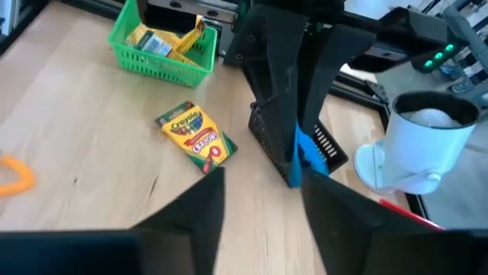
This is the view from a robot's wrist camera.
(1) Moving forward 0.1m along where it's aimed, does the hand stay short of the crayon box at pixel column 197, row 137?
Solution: yes
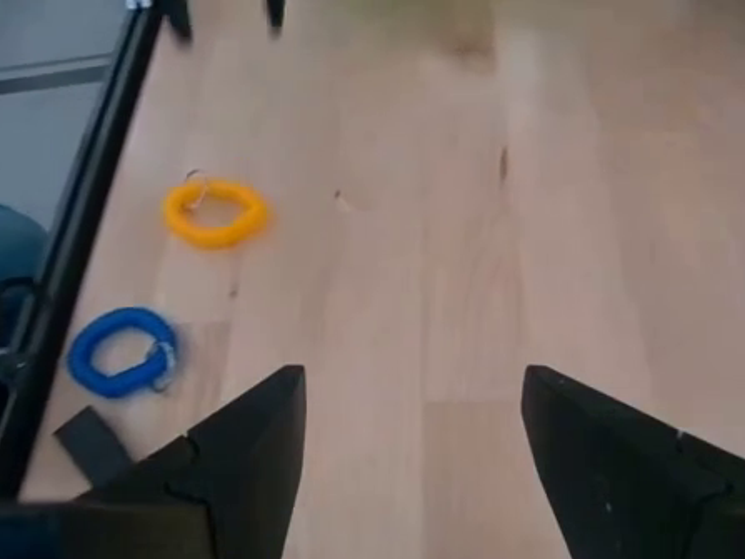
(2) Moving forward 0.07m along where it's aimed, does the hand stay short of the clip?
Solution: yes
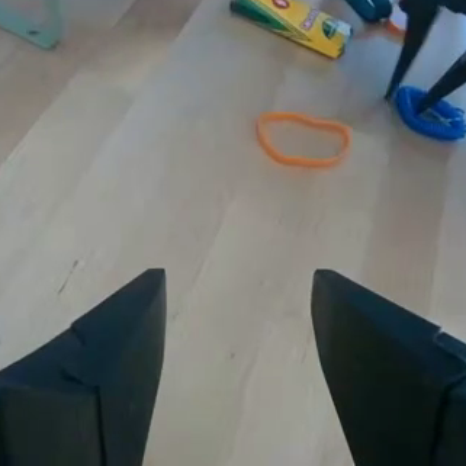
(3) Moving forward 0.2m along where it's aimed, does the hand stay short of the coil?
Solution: yes
